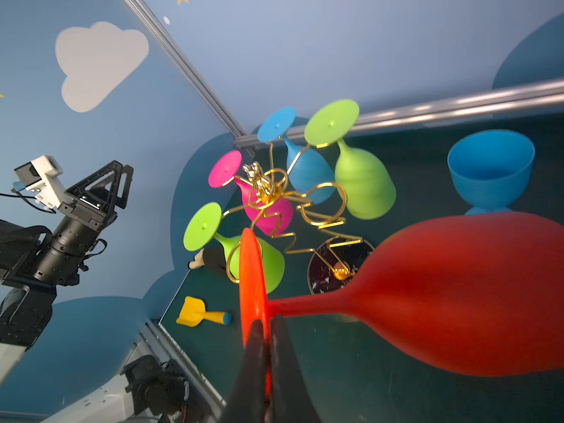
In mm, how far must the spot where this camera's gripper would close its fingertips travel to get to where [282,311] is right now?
20

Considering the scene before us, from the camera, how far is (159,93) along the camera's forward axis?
2.464 ft

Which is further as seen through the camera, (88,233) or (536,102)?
(536,102)

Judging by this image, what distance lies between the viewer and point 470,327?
11.5 centimetres

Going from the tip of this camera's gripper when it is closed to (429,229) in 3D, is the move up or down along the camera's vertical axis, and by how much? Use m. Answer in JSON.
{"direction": "up", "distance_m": 0.035}

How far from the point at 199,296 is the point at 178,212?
0.301m

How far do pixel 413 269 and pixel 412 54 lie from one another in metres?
0.545

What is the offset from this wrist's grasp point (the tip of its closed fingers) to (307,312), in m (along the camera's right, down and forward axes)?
(0.021, 0.002, 0.023)

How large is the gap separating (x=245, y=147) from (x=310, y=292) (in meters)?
0.653

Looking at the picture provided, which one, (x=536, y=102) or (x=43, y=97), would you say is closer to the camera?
(x=536, y=102)

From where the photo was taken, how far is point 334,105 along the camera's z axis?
33.1 cm

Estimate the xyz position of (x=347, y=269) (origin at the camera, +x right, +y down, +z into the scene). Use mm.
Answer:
(132, 109, 511)

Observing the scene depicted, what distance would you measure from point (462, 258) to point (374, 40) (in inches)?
21.36

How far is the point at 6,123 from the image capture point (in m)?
0.502

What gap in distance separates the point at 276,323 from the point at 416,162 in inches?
23.45

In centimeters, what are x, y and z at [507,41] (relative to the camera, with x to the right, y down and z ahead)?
(39.1, -27.9, 42.9)

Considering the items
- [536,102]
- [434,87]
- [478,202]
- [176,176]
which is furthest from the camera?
[176,176]

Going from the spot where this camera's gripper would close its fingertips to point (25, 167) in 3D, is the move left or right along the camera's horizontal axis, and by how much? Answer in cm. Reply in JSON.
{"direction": "left", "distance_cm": 39.0}

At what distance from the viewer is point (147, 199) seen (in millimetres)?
763

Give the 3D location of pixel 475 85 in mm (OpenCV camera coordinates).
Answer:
(394, -243, 506)

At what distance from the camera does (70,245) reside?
1.169 feet

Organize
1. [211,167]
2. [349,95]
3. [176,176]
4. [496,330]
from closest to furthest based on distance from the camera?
[496,330] < [349,95] < [176,176] < [211,167]

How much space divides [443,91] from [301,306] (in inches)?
24.31

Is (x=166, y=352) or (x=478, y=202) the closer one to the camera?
(x=478, y=202)

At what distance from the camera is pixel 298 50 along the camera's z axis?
592mm

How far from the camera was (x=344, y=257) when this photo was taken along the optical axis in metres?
0.530

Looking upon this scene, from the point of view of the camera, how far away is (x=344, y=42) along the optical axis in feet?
1.752
